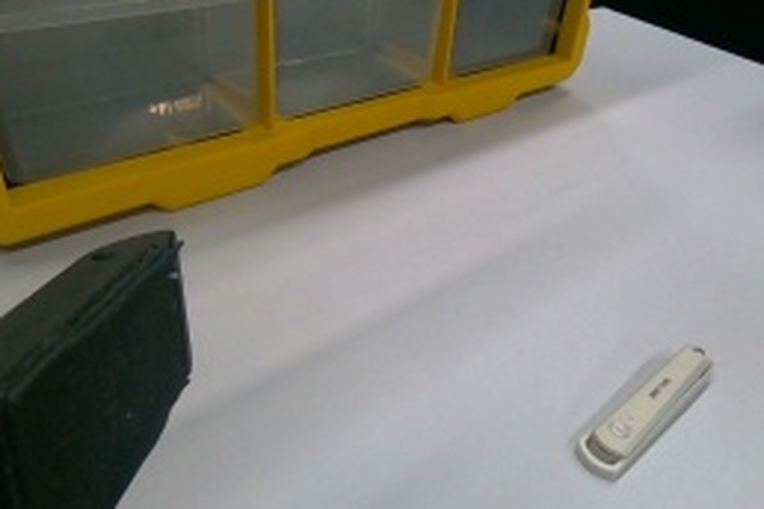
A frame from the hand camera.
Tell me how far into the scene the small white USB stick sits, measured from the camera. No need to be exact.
221 millimetres
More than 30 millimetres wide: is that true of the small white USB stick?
no
